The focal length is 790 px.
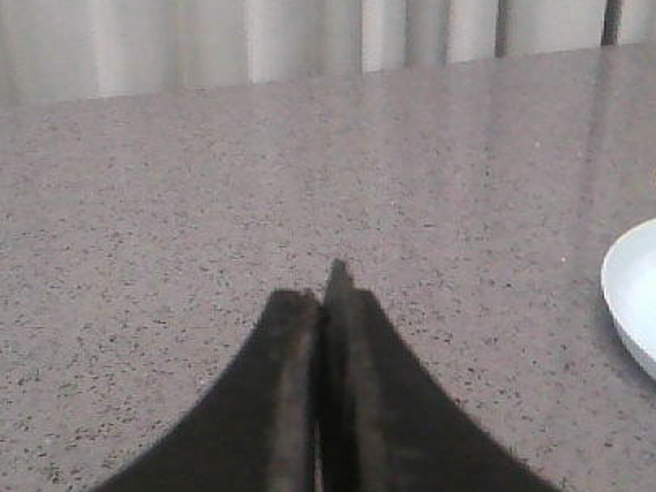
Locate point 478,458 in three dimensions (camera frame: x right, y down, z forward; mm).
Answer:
(14, 19, 75)

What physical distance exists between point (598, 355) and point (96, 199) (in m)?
0.322

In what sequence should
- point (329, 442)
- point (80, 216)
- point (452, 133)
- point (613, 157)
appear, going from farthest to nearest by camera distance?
point (452, 133) > point (613, 157) > point (80, 216) > point (329, 442)

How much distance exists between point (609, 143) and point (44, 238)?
39.0 centimetres

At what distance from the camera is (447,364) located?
0.367 metres

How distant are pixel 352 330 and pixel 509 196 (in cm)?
42.0

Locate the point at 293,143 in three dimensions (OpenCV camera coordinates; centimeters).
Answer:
(-2.5, -7.7, 58.9)

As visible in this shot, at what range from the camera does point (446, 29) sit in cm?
74.8

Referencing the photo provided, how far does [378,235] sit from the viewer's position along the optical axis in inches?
18.40

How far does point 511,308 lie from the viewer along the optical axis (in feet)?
1.317

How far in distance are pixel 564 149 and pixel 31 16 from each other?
44.9 cm

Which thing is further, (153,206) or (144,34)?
(144,34)

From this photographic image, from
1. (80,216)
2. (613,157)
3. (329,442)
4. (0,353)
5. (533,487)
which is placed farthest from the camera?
(613,157)

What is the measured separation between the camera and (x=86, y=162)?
1.878ft

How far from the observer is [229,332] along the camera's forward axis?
1.288 ft

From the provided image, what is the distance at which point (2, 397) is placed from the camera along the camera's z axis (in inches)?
14.17

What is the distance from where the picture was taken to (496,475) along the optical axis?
72 mm

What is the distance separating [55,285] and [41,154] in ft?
0.616

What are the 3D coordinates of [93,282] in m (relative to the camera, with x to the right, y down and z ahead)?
(-0.127, 0.019, 0.436)

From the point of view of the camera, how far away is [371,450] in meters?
0.077

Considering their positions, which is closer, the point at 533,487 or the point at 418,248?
the point at 533,487

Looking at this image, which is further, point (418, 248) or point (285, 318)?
point (418, 248)

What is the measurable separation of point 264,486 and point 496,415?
0.286 meters
